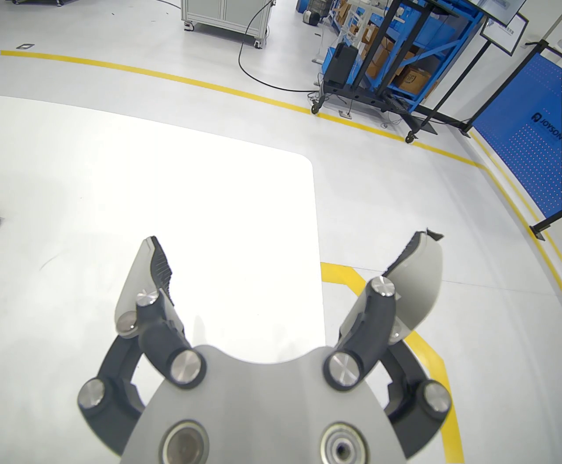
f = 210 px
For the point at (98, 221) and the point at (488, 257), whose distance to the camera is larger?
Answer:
the point at (488, 257)
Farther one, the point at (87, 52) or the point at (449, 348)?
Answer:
the point at (87, 52)
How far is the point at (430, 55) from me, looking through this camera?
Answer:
6.8 ft
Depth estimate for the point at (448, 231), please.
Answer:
4.6 ft
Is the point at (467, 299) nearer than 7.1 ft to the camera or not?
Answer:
yep
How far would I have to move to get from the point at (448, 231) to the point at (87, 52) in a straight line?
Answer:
11.1 ft
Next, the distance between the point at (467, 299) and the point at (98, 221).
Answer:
5.5 ft
